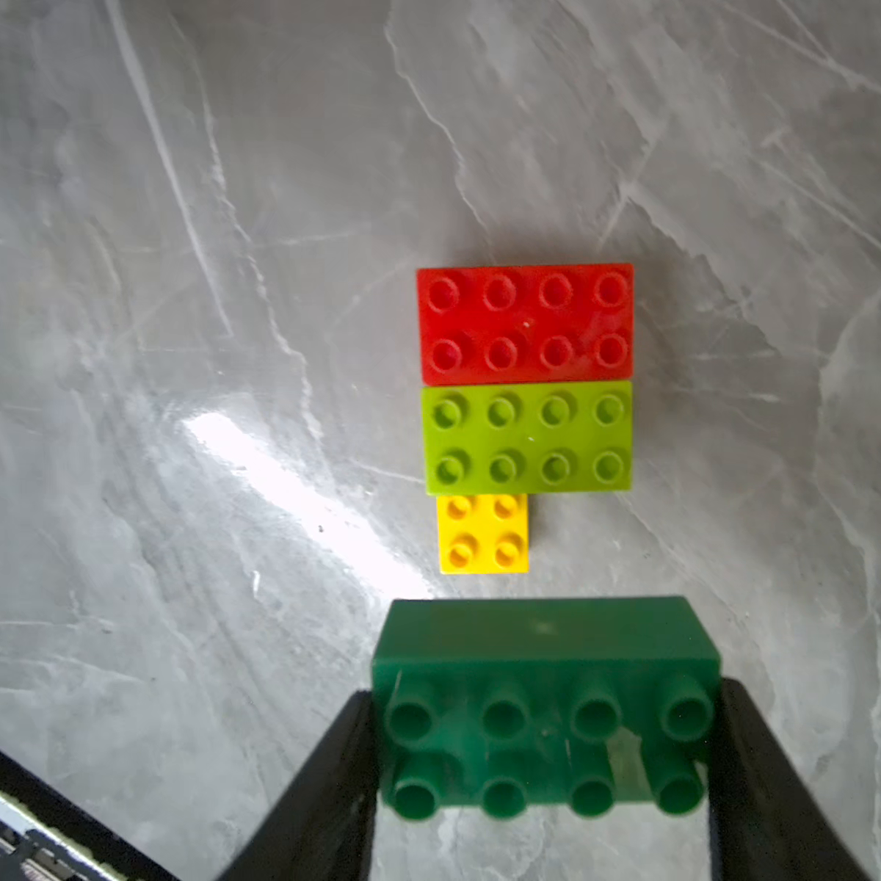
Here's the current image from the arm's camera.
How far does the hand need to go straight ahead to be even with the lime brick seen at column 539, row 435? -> Measured along the approach axis, the fingertips are short of the lime brick seen at column 539, row 435 by 0.072 m.
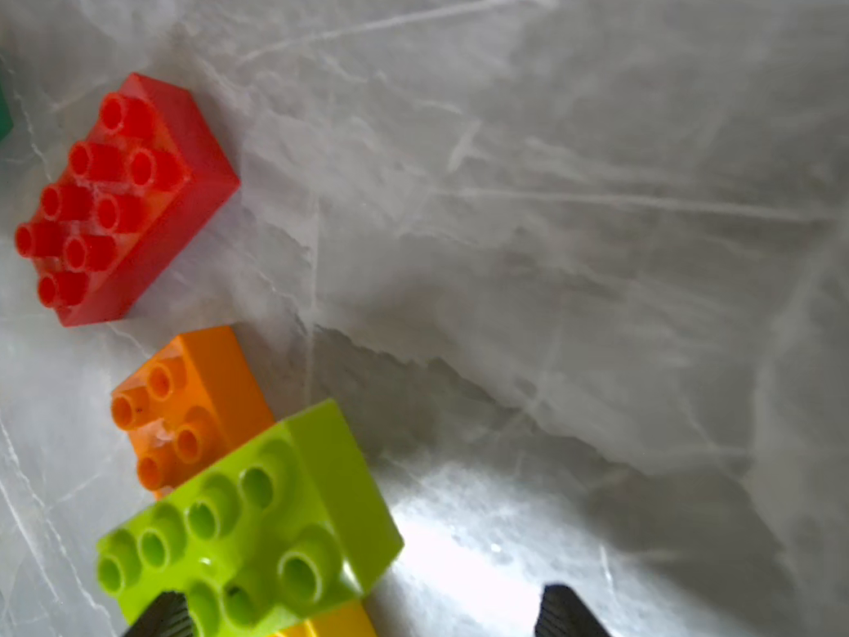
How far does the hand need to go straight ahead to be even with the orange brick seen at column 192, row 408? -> Measured along the approach axis, the fingertips are short of the orange brick seen at column 192, row 408 by 0.049 m.
